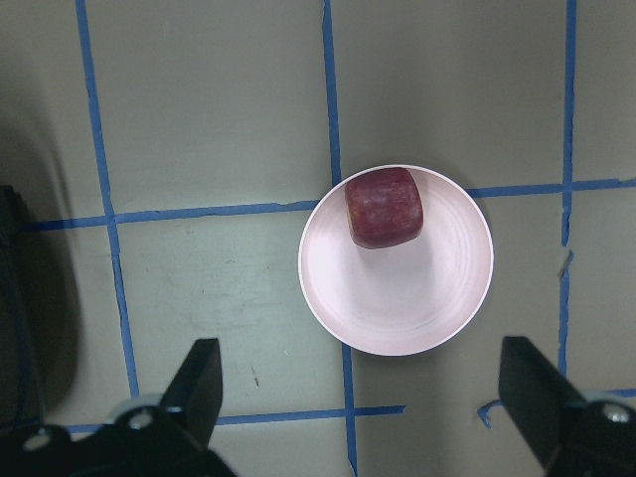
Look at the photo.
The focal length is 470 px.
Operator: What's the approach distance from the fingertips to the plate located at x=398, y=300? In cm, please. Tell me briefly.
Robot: 32.7 cm from the fingertips.
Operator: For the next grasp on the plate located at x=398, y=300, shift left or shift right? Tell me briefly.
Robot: That's right.
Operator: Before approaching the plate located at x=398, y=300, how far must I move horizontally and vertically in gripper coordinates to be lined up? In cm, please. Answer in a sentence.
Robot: It's 5.9 cm right and 9.9 cm down in the gripper's frame.
